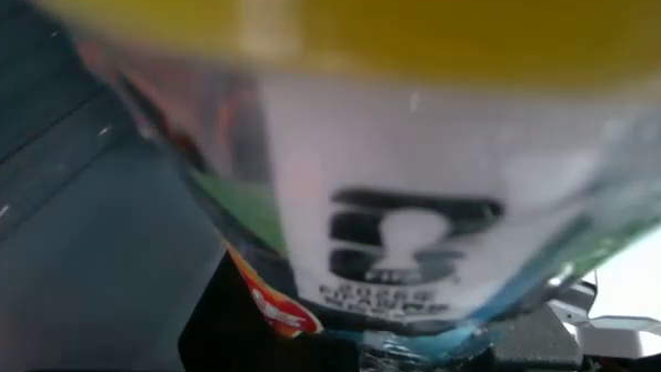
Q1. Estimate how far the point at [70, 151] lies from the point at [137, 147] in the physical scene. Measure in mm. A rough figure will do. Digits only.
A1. 56

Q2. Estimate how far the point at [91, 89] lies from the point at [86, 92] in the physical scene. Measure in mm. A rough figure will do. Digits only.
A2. 5

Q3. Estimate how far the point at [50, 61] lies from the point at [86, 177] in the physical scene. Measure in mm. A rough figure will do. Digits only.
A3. 105

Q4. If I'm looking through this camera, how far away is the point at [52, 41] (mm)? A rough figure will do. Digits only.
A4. 258

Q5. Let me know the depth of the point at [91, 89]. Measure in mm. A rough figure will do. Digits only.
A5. 301

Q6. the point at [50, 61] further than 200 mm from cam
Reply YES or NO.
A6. YES

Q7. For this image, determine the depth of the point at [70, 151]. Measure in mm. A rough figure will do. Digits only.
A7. 307

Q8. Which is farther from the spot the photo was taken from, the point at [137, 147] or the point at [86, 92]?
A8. point at [137, 147]

